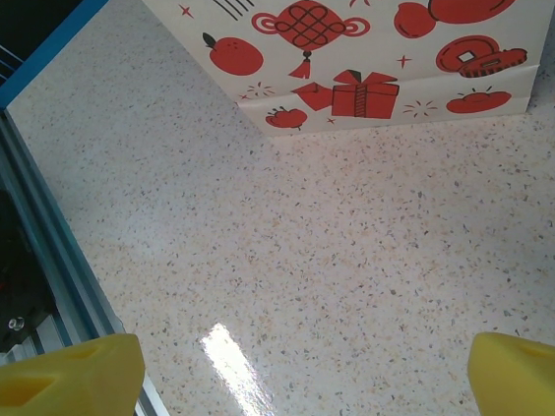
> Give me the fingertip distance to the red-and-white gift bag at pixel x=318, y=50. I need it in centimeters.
19.5 centimeters
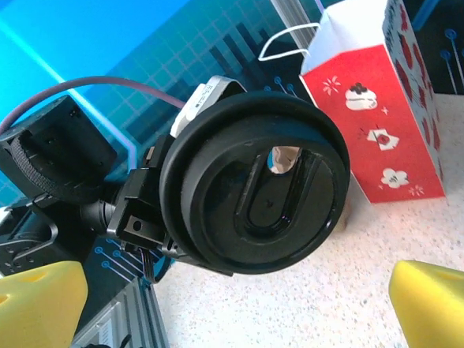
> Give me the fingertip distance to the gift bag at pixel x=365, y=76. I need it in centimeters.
34.2 centimeters
